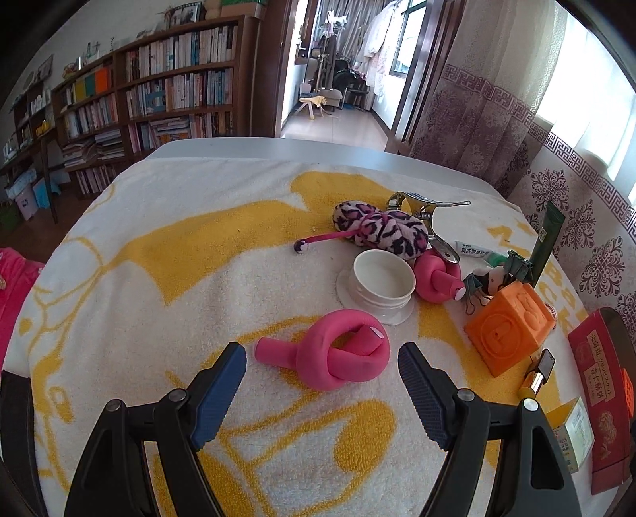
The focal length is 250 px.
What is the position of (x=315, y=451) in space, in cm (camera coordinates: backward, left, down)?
(-11.0, 0.4, 9.3)

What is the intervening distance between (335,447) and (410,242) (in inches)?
6.12

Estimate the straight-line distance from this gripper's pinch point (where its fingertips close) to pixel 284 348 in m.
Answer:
0.02

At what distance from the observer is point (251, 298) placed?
6.69 inches

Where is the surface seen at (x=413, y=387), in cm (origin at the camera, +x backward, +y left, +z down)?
(-9.2, -3.9, 4.6)

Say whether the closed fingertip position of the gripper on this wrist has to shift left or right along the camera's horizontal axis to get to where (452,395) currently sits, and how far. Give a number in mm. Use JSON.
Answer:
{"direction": "right", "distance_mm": 47}

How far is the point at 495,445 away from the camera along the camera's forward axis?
0.11 metres

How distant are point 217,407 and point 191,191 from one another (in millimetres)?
261

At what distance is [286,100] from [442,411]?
314.4 centimetres

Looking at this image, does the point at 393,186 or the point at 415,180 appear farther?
the point at 415,180

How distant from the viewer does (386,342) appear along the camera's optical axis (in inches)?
5.75

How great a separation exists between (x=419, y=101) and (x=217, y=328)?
4.421ft

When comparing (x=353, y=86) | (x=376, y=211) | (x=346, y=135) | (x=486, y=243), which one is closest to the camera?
(x=376, y=211)

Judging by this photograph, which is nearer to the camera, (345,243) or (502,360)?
(502,360)

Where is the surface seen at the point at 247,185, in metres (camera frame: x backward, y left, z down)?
(-0.271, 0.091, -0.115)

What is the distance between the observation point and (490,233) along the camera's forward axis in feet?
0.98

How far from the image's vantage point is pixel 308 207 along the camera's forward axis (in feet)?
0.84

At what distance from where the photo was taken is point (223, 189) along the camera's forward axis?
0.851ft

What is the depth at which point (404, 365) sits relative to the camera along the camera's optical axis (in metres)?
0.11

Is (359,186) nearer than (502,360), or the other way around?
(502,360)

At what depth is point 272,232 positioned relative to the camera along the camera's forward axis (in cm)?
21.9

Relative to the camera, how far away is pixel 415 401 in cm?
8.8

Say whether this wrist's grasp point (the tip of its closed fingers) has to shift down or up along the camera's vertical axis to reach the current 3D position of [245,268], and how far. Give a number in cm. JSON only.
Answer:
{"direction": "up", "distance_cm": 4.4}

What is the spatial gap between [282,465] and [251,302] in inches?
4.35

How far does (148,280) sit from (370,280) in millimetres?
178

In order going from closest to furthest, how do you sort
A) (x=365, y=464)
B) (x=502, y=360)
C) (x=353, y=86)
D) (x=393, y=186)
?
1. (x=365, y=464)
2. (x=502, y=360)
3. (x=393, y=186)
4. (x=353, y=86)

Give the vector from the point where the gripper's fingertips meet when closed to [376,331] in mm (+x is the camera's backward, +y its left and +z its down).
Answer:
(-12, -33, -4)
